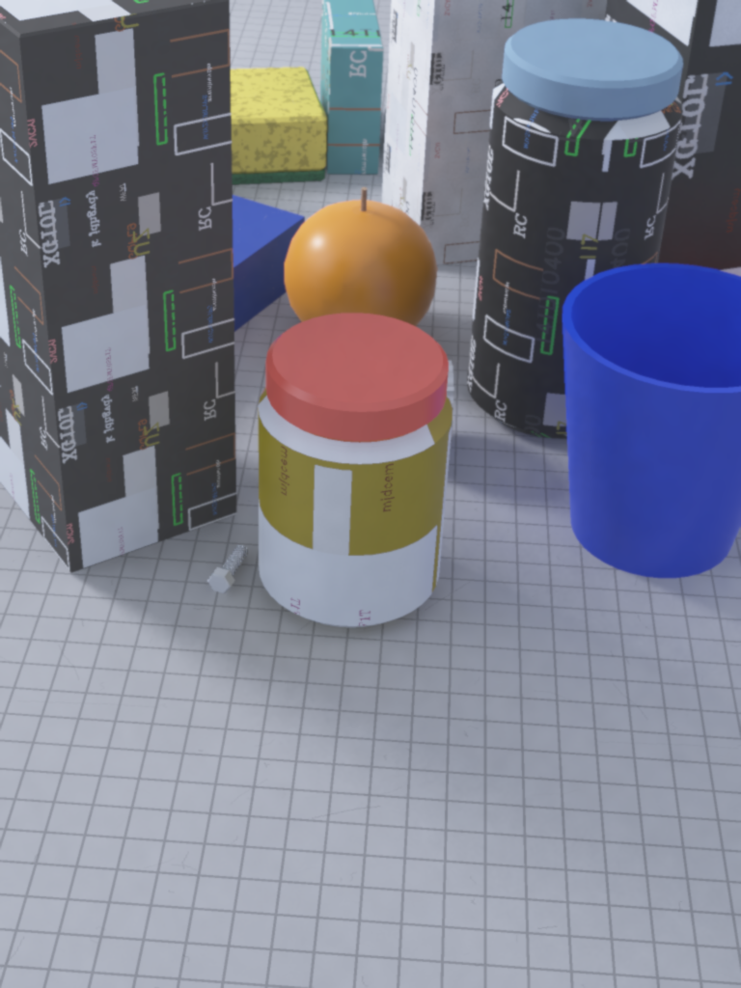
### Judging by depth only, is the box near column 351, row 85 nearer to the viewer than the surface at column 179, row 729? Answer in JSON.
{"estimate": false}

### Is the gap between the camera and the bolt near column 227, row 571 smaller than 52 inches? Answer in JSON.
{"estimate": true}

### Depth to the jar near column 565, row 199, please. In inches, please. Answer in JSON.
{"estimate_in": 22.6}

